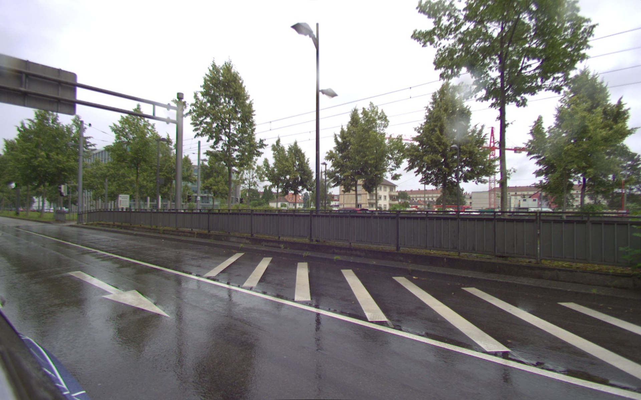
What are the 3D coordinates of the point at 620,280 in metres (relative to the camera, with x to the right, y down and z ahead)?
(4.71, 1.22, 5.14)

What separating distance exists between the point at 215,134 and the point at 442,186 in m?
23.7

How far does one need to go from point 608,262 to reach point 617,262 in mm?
112

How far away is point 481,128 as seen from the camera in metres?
30.1

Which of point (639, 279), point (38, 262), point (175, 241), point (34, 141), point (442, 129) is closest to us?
point (639, 279)

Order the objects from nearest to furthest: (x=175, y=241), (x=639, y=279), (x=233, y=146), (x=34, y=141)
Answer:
(x=639, y=279)
(x=175, y=241)
(x=233, y=146)
(x=34, y=141)

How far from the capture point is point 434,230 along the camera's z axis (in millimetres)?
7389

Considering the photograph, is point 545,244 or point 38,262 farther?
point 38,262

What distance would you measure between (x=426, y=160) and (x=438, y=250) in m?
21.7

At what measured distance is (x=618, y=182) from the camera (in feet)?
76.8

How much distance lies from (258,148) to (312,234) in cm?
487

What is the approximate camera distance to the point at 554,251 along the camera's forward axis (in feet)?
19.4

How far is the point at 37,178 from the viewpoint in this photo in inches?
1295

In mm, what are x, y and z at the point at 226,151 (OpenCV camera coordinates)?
(-4021, -2087, 14974)

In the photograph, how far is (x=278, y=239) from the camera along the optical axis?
1072cm

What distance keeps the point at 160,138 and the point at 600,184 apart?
100ft

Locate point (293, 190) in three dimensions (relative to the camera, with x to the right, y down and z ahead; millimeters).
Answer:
(-2826, -1076, 43535)

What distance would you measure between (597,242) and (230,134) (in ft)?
39.1

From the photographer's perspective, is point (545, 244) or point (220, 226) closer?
point (545, 244)

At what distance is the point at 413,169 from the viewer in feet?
108

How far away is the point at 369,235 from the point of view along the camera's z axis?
335 inches

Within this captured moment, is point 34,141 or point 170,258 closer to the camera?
point 170,258

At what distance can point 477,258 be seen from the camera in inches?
273
